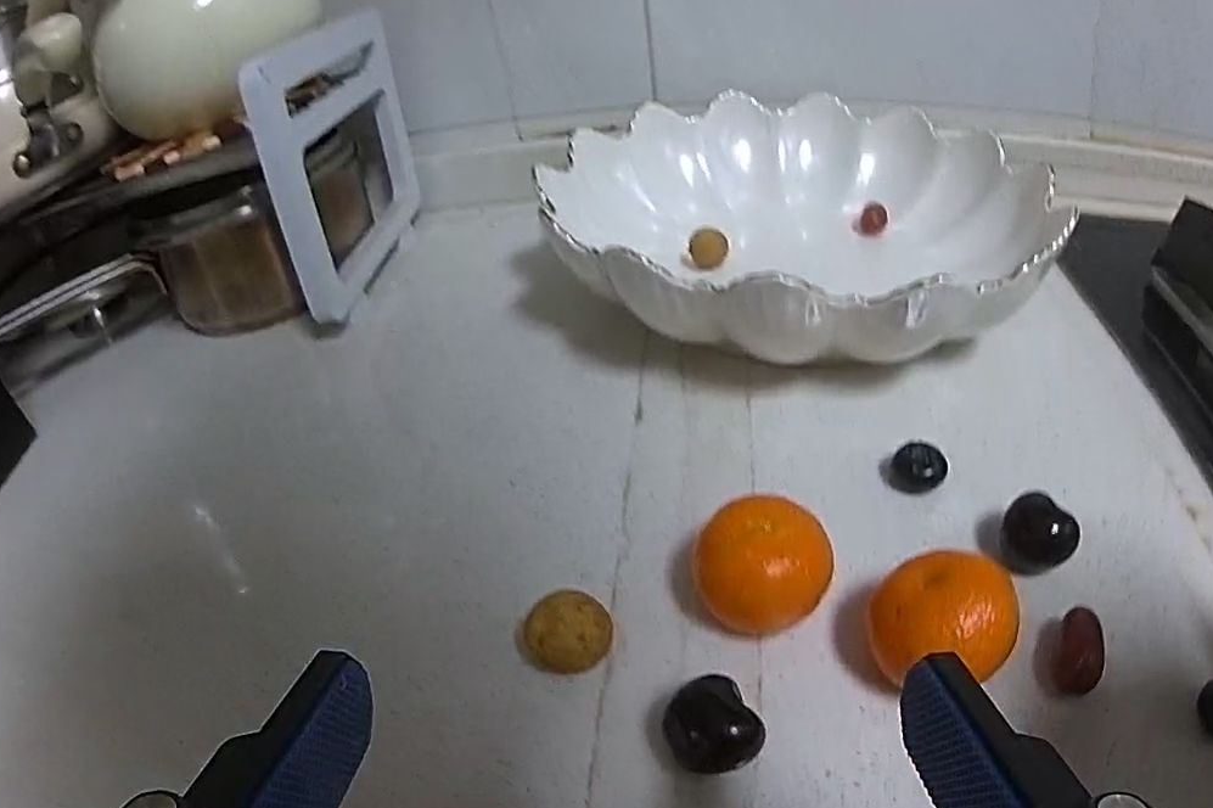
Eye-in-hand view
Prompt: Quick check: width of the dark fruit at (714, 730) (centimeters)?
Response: Roughly 2.4 cm.

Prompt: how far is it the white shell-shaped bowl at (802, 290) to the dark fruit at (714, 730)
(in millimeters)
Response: 158 mm

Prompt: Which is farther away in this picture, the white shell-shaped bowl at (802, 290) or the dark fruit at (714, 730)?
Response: The white shell-shaped bowl is farther.

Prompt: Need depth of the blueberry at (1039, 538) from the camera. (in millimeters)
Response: About 229 mm.

